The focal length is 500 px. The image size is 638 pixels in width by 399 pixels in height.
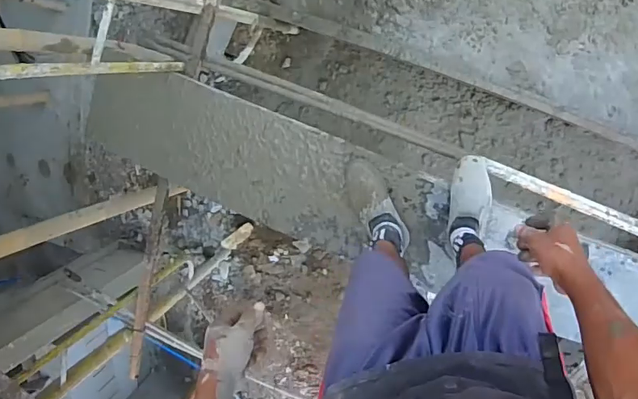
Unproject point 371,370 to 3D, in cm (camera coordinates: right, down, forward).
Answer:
(6.4, 22.3, 61.5)

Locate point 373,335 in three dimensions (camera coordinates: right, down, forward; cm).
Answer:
(7.5, 19.6, 69.2)

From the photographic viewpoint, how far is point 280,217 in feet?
4.552

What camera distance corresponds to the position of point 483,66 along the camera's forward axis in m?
1.848

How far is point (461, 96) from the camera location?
2.050 meters

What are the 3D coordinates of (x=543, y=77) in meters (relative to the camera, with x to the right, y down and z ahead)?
(0.905, -0.477, 1.817)

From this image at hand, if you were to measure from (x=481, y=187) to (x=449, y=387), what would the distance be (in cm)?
78.2

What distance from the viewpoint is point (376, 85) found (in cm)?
216.2

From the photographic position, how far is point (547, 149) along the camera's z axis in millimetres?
2024

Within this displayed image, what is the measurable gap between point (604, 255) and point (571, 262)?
0.806 m

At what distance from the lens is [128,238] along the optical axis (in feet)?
9.357

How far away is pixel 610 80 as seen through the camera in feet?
5.840

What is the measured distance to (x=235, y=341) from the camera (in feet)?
1.945

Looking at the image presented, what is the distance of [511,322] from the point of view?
64.7 cm
